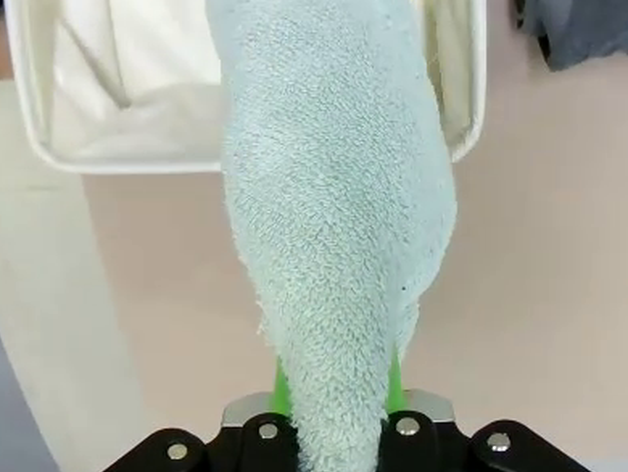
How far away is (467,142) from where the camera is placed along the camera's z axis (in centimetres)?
29.3

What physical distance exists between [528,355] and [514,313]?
52 millimetres

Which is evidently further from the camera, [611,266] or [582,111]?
[611,266]

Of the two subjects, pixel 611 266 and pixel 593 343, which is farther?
pixel 593 343

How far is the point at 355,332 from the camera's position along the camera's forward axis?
122 mm

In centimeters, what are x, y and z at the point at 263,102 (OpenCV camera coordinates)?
(-1.3, -3.3, 14.2)

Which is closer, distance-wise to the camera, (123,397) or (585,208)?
(585,208)

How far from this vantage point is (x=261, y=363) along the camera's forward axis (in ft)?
1.812

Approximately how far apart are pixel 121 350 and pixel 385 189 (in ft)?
5.818

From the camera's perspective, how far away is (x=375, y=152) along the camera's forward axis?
14.1 cm

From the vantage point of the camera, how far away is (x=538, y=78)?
40.3 cm

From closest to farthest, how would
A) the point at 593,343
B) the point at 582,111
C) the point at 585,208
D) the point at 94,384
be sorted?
the point at 582,111
the point at 585,208
the point at 593,343
the point at 94,384

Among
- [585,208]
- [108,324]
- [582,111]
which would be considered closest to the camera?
[582,111]

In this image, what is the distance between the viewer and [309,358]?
0.394ft

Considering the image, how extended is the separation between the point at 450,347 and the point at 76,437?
6.313 ft

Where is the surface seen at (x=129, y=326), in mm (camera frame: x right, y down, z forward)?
(-183, 90, 555)

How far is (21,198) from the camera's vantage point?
1568 millimetres

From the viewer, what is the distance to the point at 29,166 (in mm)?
1514

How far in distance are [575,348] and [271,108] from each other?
1.521 feet

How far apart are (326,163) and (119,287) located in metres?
0.447

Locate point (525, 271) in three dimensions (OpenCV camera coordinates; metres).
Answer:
(0.180, 0.031, 0.474)

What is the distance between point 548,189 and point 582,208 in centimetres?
3.6

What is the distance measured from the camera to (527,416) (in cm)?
54.5
